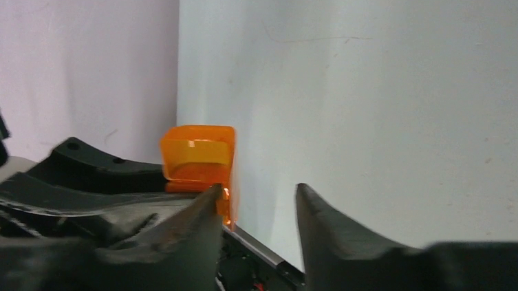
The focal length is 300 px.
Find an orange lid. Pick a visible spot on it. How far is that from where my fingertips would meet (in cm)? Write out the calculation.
Where the fingertips would meet: at (260, 190), depth ≈ 14.9 cm
Orange lid: at (199, 146), depth ≈ 15.7 cm
Forward = object depth − fingertip depth = 15.7 − 14.9 = 0.8 cm
Right of the fingertips ≈ -3.2 cm
Down from the fingertips ≈ -2.2 cm
Total distance = √(forward² + right² + down²) = √(0.8² + (-3.2)² + (-2.2)²) = 4.0 cm
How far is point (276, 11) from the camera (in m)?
0.382
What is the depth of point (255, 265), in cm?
47.1
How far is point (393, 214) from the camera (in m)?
0.308
